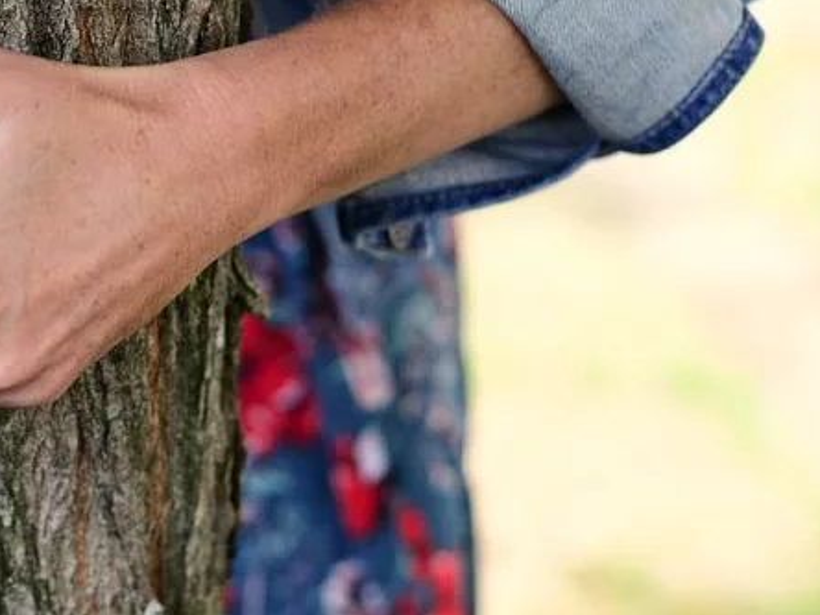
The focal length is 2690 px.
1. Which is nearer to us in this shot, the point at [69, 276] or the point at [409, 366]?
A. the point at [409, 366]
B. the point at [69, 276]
B. the point at [69, 276]
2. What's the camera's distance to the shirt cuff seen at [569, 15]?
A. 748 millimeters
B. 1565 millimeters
A. 748 millimeters
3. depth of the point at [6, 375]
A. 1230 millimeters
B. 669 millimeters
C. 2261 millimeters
B. 669 millimeters
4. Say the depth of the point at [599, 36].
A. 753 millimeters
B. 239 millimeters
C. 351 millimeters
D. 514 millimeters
A. 753 millimeters
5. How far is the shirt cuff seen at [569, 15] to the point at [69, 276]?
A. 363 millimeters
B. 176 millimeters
B. 176 millimeters
